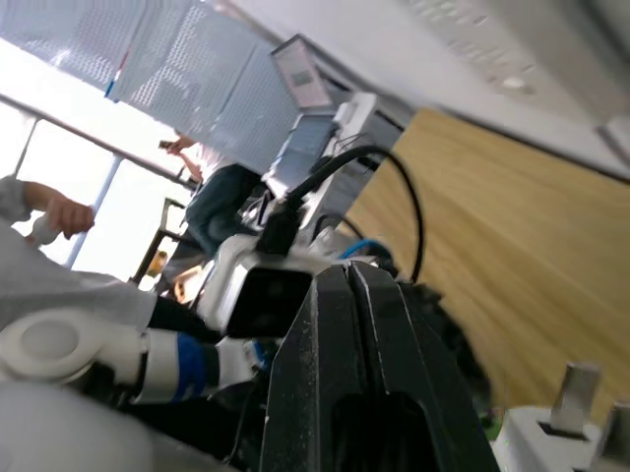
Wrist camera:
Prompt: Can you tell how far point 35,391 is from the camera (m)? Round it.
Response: 0.25 meters

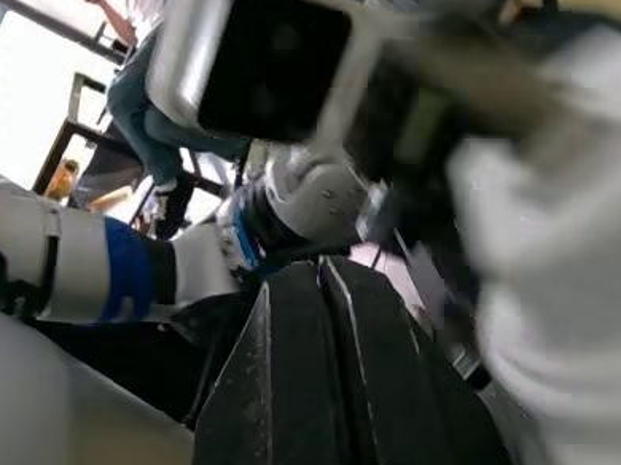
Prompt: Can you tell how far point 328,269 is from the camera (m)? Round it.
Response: 0.09 meters

